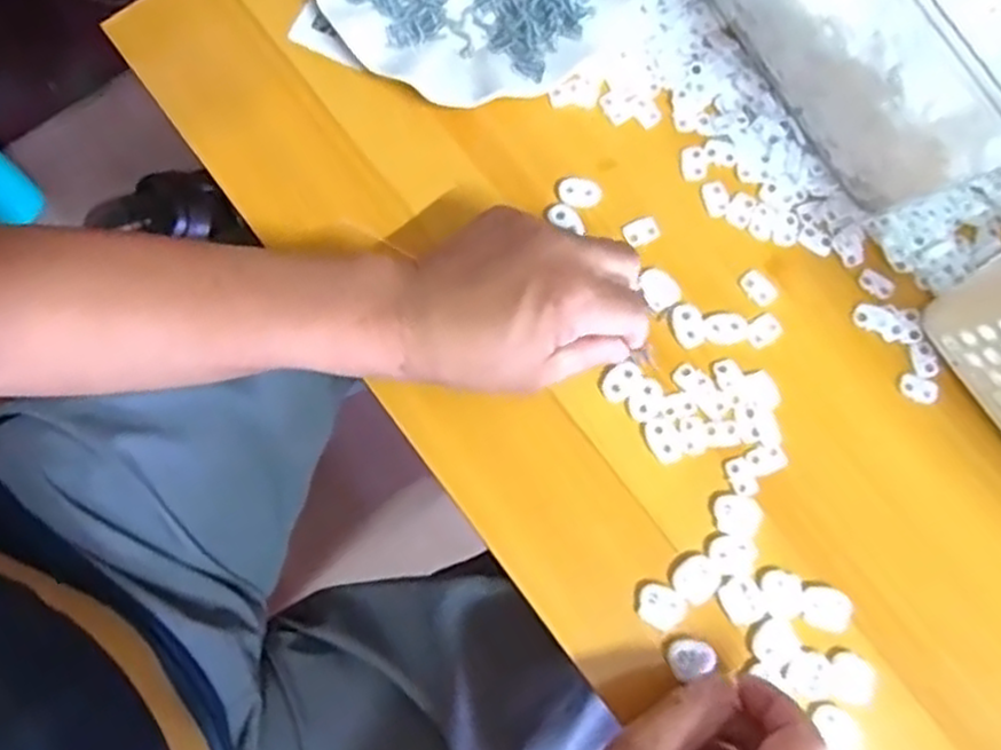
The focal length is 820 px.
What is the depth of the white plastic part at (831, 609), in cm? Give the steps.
Opposite edges: (804, 609), (854, 609)
True span ≈ 2.5 cm
Apparent span = 854 - 804 = 50 px
Depth = focal length × true span / apparent span = 820 × 2.5 / 50 = 41.0 cm
